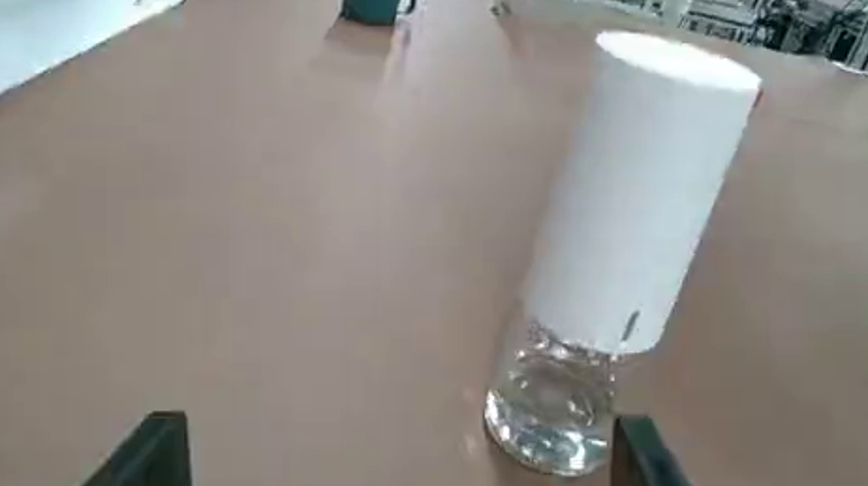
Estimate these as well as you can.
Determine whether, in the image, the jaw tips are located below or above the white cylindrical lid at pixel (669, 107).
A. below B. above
A
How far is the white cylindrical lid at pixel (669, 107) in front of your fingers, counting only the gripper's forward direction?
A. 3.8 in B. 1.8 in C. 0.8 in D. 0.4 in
A
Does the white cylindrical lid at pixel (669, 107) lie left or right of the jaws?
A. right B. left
A
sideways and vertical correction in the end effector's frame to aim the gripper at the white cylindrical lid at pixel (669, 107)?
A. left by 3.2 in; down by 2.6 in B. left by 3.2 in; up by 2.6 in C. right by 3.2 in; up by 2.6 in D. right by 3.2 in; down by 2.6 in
C
